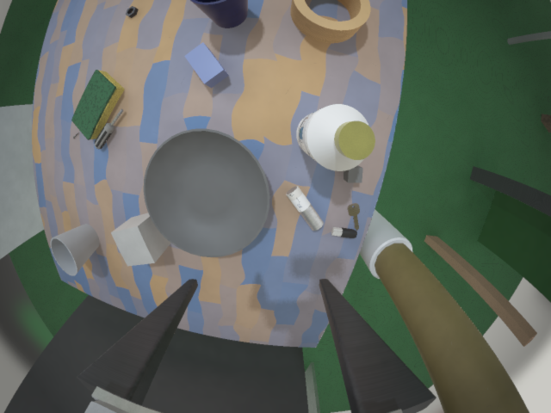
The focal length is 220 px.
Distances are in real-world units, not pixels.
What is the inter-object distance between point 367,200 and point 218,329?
41.3 centimetres

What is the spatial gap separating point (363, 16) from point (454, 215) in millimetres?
1817

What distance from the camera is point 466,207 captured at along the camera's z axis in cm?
133.5

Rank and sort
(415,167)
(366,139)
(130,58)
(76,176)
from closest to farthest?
(366,139)
(130,58)
(76,176)
(415,167)

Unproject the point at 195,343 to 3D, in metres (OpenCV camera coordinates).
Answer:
(-0.246, 0.420, 0.540)

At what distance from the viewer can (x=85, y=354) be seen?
353 millimetres

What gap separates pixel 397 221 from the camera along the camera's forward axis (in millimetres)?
1372

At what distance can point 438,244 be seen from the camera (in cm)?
126.0

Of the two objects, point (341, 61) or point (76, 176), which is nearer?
point (341, 61)

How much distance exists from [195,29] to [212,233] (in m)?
0.321

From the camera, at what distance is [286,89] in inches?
10.56

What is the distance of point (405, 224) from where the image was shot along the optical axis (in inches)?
54.31

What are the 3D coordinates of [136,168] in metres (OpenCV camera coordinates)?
(-0.230, -0.063, 0.304)

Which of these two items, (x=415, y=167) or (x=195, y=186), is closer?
(x=195, y=186)

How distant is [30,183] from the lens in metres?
0.559

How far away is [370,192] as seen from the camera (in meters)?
0.318

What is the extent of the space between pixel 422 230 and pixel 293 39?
1.652 meters
